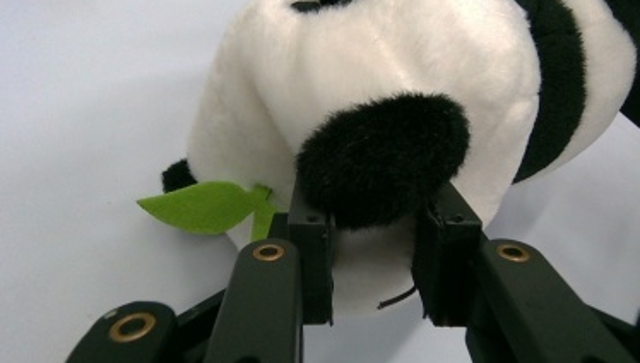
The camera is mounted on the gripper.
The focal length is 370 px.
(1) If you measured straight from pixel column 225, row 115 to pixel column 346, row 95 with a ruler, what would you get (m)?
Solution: 0.038
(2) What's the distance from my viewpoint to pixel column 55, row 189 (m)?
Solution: 0.164
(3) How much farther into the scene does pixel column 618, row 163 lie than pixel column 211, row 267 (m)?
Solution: 0.191
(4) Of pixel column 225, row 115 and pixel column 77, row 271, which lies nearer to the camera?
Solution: pixel column 225, row 115
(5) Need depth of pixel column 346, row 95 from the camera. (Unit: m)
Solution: 0.098
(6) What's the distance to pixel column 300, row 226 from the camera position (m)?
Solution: 0.078
